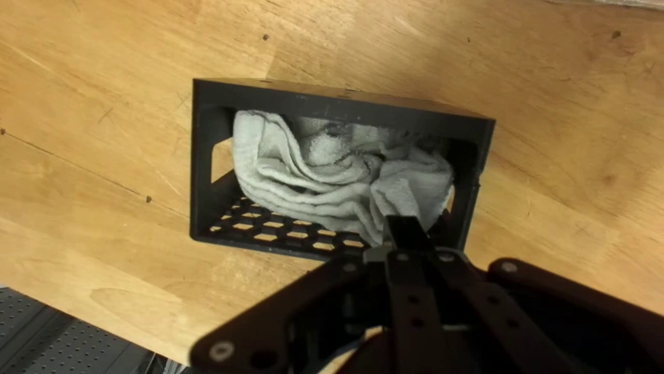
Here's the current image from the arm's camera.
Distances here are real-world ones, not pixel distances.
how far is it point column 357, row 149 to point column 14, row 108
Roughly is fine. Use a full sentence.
Point column 14, row 108 lies at a distance from point column 357, row 149 of about 30 cm.
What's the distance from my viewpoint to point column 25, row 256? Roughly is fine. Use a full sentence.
The camera is separated from point column 25, row 256 by 36 cm.
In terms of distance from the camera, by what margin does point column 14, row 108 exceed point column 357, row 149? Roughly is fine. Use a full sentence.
Along the viewing axis, point column 14, row 108 lies beyond point column 357, row 149 by 9 cm.
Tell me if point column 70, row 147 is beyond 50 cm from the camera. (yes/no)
no
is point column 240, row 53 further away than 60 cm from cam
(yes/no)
no
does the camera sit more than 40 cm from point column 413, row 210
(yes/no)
no
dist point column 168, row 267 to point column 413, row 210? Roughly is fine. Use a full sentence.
distance from point column 168, row 267 to point column 413, row 210 is roughly 25 cm
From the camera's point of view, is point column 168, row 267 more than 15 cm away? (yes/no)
yes
